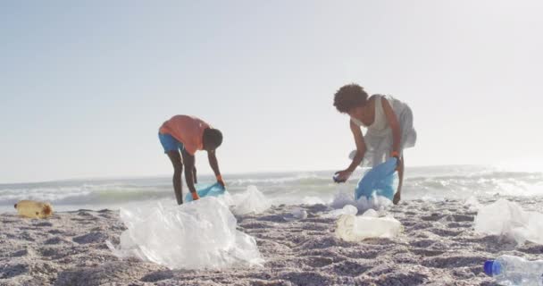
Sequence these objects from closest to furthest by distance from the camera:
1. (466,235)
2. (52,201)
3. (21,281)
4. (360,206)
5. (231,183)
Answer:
(21,281) → (466,235) → (360,206) → (52,201) → (231,183)

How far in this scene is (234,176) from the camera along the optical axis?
2597cm

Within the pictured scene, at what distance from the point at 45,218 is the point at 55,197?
23.0 feet

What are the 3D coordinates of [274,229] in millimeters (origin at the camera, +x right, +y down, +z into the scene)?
(22, 598, 2893)

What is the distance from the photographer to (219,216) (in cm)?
178

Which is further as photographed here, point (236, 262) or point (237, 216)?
point (237, 216)

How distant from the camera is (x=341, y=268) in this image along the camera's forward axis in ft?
5.57

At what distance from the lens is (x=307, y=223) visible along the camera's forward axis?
10.0 feet

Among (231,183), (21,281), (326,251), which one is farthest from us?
(231,183)

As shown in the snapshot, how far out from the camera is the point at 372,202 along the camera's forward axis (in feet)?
11.9

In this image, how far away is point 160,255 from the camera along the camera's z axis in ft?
5.57

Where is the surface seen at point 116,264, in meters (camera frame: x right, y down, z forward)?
(-0.65, 0.51, 1.74)

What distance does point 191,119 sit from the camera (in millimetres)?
3723

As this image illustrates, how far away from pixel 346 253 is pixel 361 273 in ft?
1.12

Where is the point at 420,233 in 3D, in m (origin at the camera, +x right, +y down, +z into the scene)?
(0.86, 0.52, 2.41)

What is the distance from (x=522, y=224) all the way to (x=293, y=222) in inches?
60.1

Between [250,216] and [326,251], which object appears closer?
[326,251]

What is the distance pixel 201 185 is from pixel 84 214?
1354 mm

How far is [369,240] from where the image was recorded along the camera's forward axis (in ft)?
7.48

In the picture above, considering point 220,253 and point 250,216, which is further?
point 250,216

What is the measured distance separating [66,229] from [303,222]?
1811 millimetres

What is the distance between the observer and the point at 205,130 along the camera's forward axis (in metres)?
3.61

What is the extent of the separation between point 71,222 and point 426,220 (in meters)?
2.95
